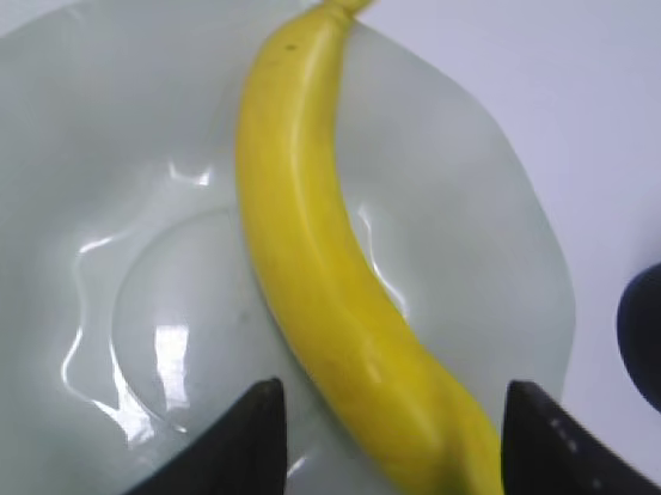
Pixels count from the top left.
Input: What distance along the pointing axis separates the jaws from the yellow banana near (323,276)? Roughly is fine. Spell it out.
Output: eight centimetres
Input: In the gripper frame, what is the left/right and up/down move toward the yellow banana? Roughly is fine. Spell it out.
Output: left two centimetres, then up zero centimetres
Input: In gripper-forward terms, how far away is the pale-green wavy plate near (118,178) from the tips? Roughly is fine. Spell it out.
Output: eleven centimetres
